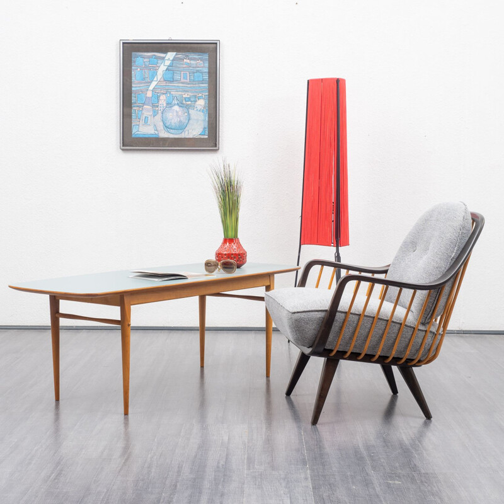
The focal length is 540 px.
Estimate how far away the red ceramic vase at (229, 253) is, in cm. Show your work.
Edge pixels: (215, 254), (247, 254)
Physical size ≈ 16.2 cm
Size in pixels = 247 − 215 = 32 px
Distance from the camera = focal length × physical size / size in pixels = 540 × 16.2 / 32 = 273.4 cm
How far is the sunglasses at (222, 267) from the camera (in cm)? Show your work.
Edge pixels: (204, 266), (237, 266)
Physical size ≈ 15.0 cm
Size in pixels = 237 − 204 = 33 px
Distance from the camera = focal length × physical size / size in pixels = 540 × 15.0 / 33 = 245.5 cm
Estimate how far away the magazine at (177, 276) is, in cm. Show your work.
Edge pixels: (130, 273), (212, 276)
Physical size ≈ 34.7 cm
Size in pixels = √((212 − 130)² + (276 − 273)²) = 82 px
Distance from the camera = focal length × physical size / size in pixels = 540 × 34.7 / 82 = 228.5 cm
